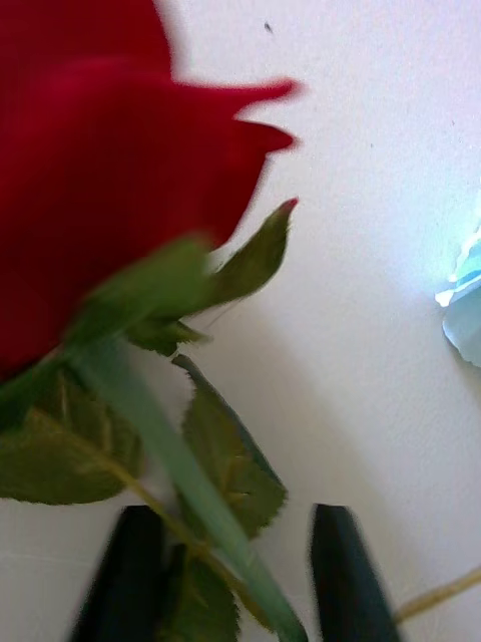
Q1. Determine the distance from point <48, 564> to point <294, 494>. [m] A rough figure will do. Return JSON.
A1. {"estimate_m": 0.07}

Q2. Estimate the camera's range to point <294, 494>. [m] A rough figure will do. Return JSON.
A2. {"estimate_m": 0.12}

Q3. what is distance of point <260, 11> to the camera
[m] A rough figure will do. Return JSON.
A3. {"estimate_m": 0.12}

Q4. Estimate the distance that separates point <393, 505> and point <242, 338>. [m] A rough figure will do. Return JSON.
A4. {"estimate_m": 0.08}

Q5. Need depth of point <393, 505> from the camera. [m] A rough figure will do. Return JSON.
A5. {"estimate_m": 0.13}

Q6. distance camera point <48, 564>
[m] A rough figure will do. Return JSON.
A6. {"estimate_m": 0.10}

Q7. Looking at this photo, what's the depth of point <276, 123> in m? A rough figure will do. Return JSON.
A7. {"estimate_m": 0.12}

